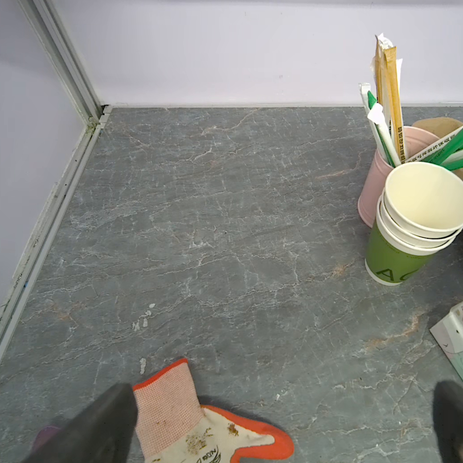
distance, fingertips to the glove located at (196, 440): 10 inches
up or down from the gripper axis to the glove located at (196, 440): down
